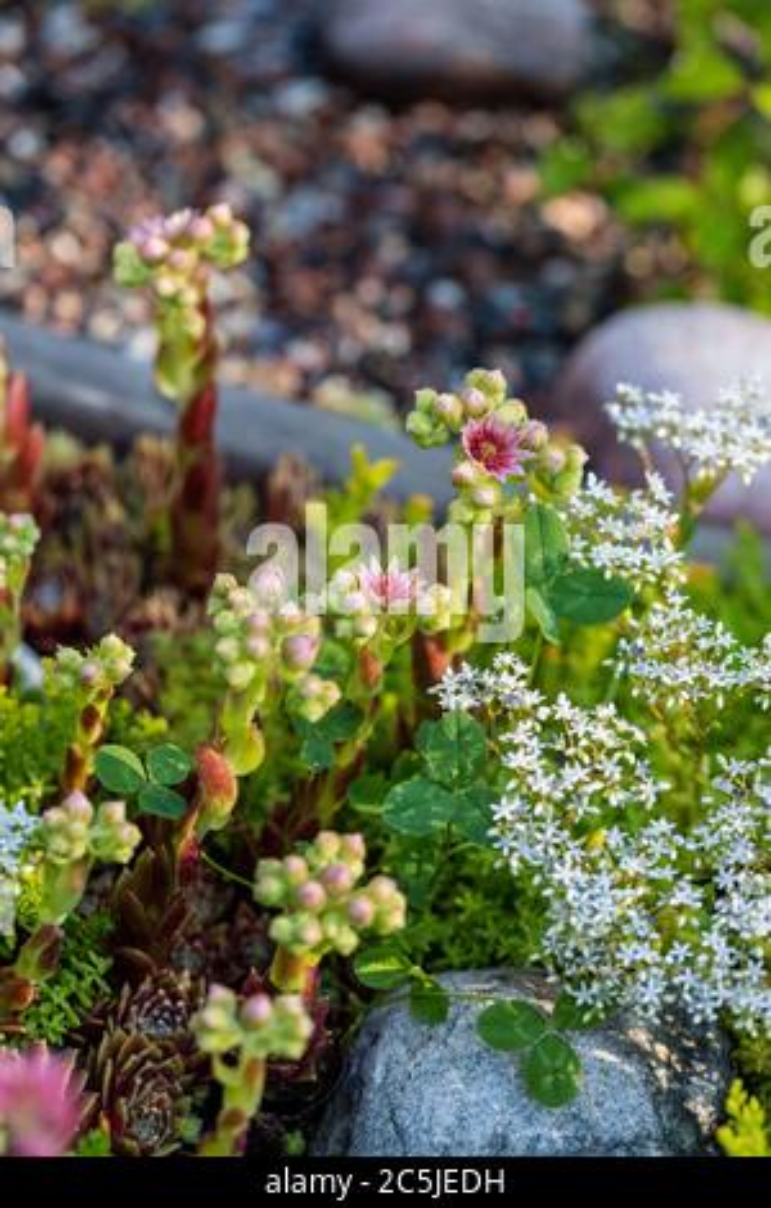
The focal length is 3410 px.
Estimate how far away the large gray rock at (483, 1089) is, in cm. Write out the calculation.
Opposite edges: (338, 1073), (729, 1073)
Physical size ≈ 11.9 cm
Size in the image = 729 - 338 = 391 px
Distance from the camera = focal length · physical size / size in the image = 3410 · 11.9 / 391 = 103.8 cm
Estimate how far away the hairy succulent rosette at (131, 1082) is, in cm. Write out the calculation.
Opposite edges: (134, 1029), (134, 1155)
Physical size ≈ 3.8 cm
Size in the image = 1155 - 1029 = 126 px
Distance from the camera = focal length · physical size / size in the image = 3410 · 3.8 / 126 = 102.8 cm
